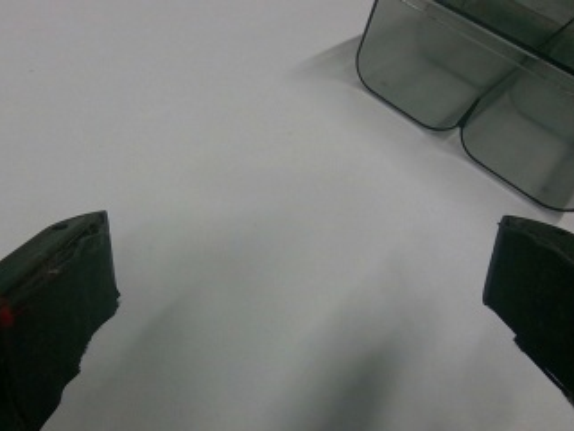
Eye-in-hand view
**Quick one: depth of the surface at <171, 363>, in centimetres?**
10.3 cm

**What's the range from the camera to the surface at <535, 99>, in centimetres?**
15.0 cm

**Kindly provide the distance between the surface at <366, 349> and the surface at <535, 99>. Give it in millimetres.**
113 mm

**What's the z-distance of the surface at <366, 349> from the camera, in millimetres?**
117 mm

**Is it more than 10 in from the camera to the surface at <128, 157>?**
no

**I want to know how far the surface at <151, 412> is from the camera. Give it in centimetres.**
9.5 cm

